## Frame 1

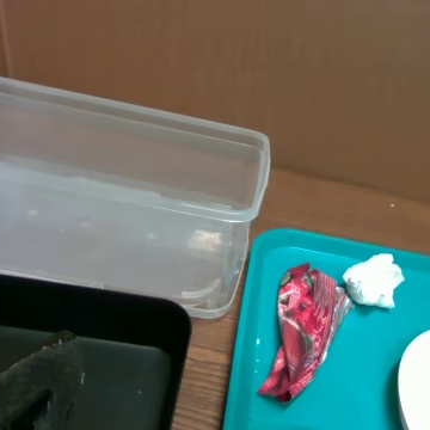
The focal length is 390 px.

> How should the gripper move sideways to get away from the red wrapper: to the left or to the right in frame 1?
left
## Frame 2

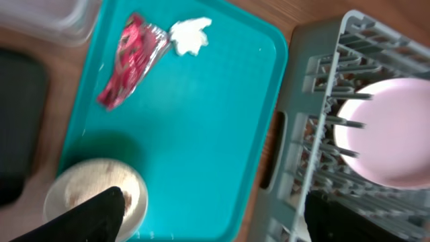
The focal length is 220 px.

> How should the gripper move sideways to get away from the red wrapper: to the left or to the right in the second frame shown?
right
